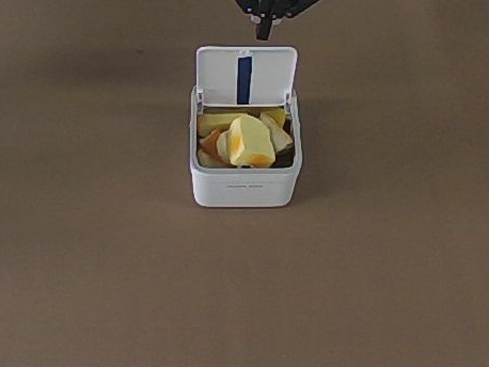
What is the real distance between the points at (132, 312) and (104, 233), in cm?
12.2
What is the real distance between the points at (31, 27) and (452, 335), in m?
0.830
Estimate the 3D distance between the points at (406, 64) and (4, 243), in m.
0.701
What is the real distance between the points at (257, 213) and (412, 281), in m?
0.231
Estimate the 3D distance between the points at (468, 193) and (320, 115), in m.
0.250
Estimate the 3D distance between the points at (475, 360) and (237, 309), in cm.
31.1
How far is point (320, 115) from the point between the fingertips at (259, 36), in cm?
25.1
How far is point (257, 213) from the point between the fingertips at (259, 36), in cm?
26.4
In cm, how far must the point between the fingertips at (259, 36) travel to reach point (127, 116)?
30.0
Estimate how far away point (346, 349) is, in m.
0.843
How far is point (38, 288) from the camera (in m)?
0.881
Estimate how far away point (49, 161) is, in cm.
99.6
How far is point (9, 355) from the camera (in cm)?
83.0
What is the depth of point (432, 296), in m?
0.886
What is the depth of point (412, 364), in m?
0.834
